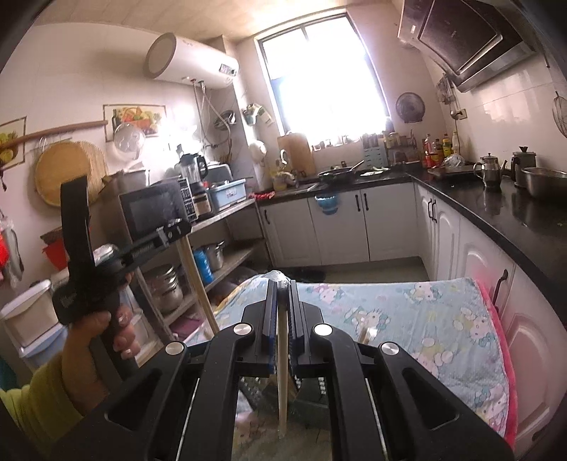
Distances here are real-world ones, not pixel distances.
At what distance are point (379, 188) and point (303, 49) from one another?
1807 mm

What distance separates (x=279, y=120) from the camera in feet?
6.867

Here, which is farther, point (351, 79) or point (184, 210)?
point (351, 79)

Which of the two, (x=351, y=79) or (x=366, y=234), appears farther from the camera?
(x=351, y=79)

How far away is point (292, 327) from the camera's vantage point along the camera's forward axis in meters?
0.082

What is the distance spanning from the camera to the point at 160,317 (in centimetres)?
87.5

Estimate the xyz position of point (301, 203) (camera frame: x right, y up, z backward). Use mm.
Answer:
(157, 234, -1685)

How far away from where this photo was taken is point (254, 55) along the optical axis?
6.087 ft

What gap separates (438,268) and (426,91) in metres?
1.643

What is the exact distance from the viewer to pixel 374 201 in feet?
4.809

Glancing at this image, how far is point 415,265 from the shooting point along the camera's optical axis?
142.4 cm

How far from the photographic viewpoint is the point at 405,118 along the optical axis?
5.126ft

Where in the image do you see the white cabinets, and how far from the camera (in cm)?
(354,227), 158.8 cm

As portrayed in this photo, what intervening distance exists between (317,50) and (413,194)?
183.9 cm

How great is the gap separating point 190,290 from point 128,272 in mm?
1147

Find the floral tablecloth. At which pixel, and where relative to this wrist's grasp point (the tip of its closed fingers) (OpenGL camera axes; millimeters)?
(425, 319), offset (329, -161, -260)

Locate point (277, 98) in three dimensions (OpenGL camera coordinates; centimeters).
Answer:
(-4.7, 149.4, -207.6)

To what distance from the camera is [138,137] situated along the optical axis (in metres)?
1.097

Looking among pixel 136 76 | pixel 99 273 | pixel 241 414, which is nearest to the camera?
pixel 99 273
